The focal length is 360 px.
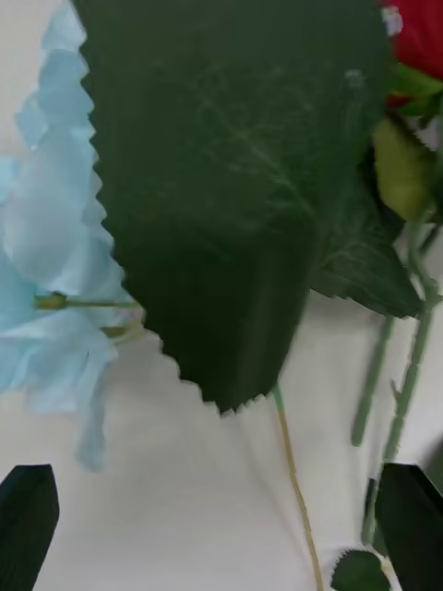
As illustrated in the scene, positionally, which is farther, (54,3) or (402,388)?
(402,388)

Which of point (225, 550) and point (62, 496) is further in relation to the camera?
point (225, 550)

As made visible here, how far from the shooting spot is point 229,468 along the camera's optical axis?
0.185m

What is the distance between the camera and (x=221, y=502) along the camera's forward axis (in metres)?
0.187

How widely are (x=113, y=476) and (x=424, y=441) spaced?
193mm

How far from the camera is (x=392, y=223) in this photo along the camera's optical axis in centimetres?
18.4

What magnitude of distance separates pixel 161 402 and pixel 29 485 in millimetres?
79

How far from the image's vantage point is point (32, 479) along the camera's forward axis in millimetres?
92

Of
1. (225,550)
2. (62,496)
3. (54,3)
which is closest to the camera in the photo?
(54,3)

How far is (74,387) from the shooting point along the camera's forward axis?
0.498 ft

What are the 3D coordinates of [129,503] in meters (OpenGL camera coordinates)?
(-0.043, -0.098, -0.170)

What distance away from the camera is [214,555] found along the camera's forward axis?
19.1 centimetres

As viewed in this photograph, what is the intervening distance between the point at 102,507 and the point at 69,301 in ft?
0.319

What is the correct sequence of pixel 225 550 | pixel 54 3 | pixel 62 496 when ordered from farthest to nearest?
1. pixel 225 550
2. pixel 62 496
3. pixel 54 3

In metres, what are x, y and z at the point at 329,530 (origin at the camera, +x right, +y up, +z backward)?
(0.067, -0.142, -0.217)

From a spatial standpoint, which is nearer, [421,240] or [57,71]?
[57,71]

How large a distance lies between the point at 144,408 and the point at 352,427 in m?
0.122

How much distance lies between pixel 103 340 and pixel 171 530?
106mm

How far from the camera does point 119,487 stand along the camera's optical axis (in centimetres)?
16.7

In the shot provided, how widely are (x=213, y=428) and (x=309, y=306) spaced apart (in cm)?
7.8

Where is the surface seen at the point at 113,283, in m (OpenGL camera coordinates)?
(-0.044, 0.005, -0.151)

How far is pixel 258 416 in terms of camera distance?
0.610ft

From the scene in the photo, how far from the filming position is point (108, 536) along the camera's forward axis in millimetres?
169
